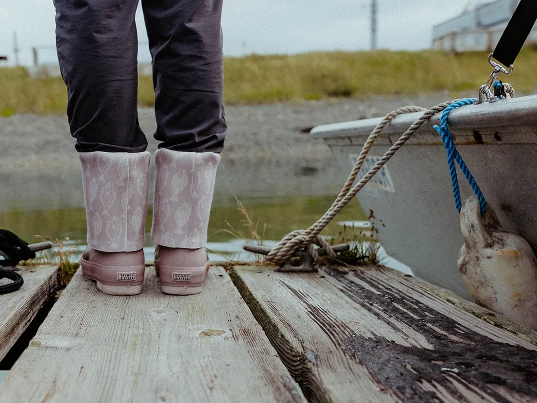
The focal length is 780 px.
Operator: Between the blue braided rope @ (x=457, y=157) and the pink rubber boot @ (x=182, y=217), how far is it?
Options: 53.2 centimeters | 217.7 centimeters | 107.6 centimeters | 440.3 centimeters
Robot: 53.2 centimeters
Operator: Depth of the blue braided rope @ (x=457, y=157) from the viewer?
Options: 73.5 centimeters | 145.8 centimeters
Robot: 145.8 centimeters
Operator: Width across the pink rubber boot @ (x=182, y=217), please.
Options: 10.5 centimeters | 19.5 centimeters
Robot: 10.5 centimeters
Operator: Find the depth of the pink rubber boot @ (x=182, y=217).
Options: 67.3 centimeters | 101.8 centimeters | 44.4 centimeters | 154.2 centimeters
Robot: 154.2 centimeters
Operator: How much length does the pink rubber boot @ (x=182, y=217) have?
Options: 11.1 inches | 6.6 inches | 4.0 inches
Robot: 11.1 inches
